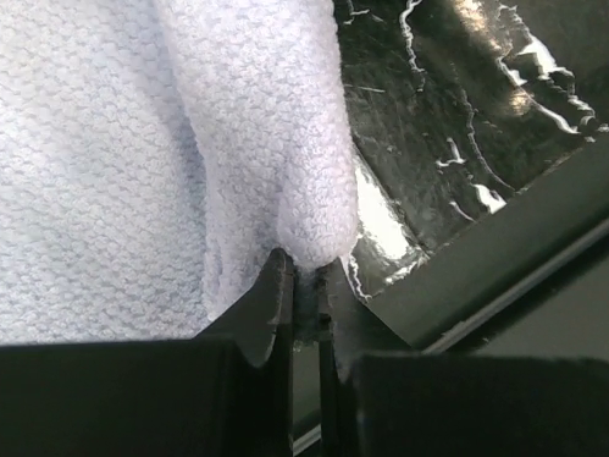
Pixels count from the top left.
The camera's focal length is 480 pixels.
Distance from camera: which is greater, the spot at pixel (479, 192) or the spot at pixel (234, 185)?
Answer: spot at pixel (479, 192)
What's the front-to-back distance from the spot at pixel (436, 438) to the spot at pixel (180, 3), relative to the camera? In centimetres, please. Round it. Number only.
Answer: 9
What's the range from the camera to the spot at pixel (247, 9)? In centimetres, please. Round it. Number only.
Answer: 12
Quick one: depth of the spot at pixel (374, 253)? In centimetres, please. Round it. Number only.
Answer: 18
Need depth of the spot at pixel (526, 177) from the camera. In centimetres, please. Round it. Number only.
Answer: 18
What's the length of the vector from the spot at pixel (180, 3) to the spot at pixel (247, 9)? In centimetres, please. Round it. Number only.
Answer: 2
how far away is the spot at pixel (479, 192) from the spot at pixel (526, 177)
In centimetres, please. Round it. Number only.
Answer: 2
